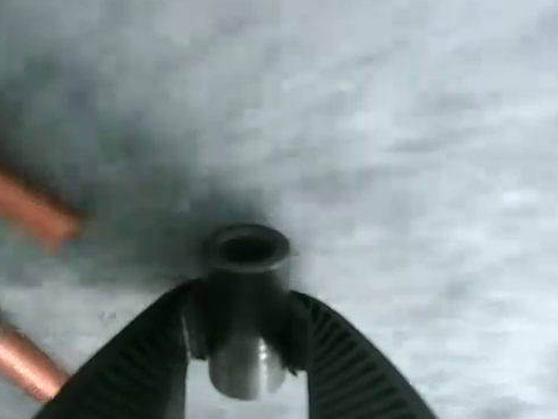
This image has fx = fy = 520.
Give me the depth of the sleeve @ (245, 253). Give it in m. No need to be exact. Tell me briefly.
Around 0.11 m.

Tell me if the spot at (68, 9) is nearer to the camera than 0.2 m.
Yes

Give me the depth of the spot at (506, 164). Give it in m. No need to be exact. Tell me briefly.
Depth: 0.11 m.

How far away from the viewer does the spot at (404, 68) sit (m)? No need to be exact. Tell me briefly.
Around 0.10 m.

How far is the spot at (280, 250) from where the picture was taken (m)? No need to be exact. Tell me briefly.
Roughly 0.11 m.

How far off is the spot at (231, 220) from whoever took this picture (m)? No need to be exact. Answer in a sentence.
It's roughly 0.11 m from the lens.

